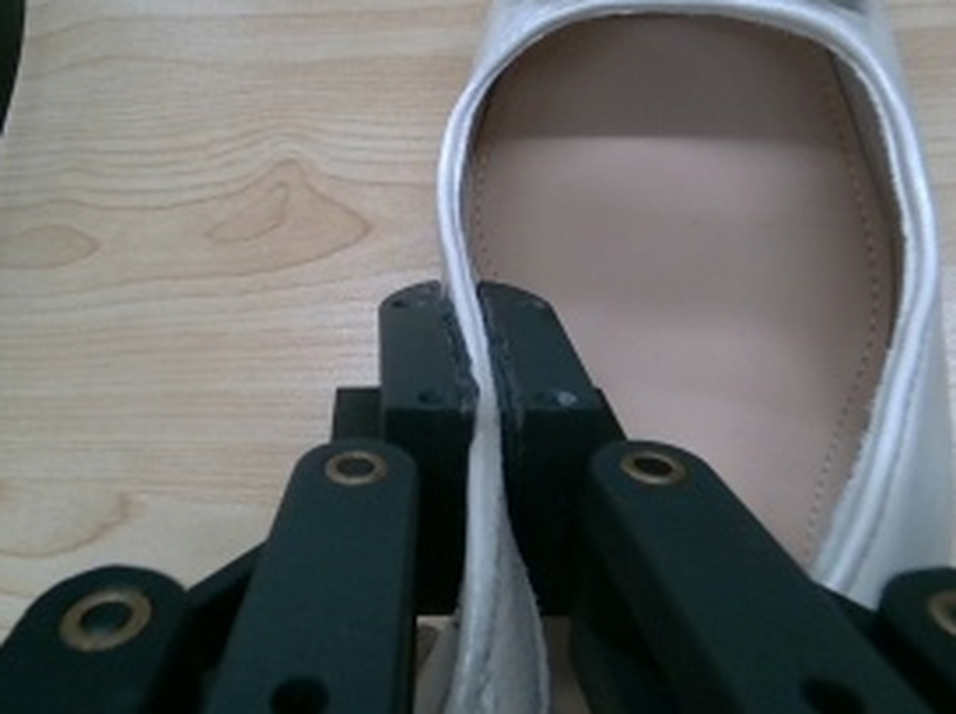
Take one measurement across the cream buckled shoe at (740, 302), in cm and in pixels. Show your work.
Real size ≈ 6.1 cm
Edges: (458, 307), (937, 300)
Size in the image = √((937 - 458)² + (307 - 300)²) = 479 px
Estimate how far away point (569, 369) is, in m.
0.088
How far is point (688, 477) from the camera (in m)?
0.071
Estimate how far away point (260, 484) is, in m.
0.154
